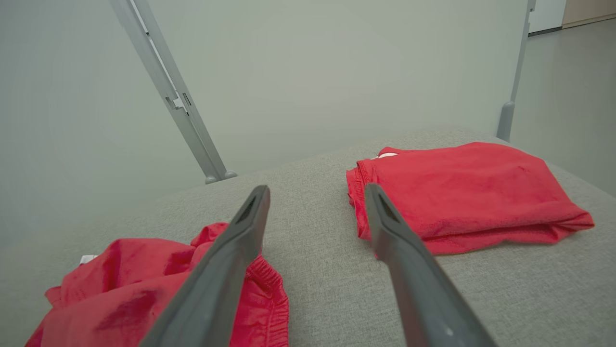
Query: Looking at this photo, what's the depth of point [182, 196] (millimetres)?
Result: 448
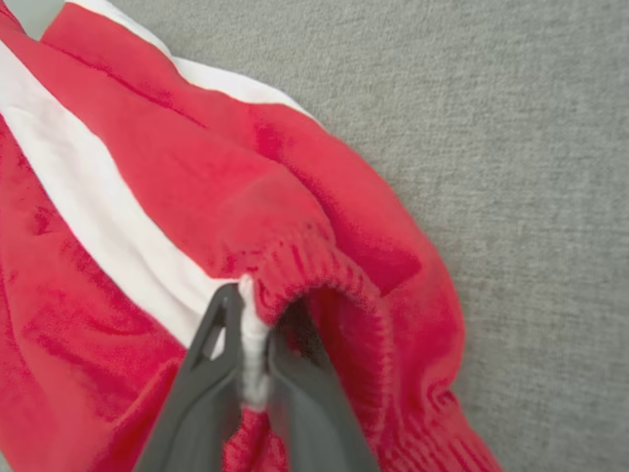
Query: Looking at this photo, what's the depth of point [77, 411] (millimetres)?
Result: 131
